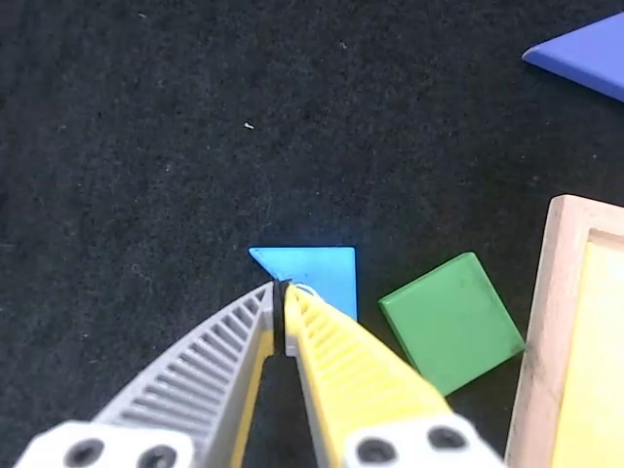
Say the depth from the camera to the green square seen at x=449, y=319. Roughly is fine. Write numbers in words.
six inches
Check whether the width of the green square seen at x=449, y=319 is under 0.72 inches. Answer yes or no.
no
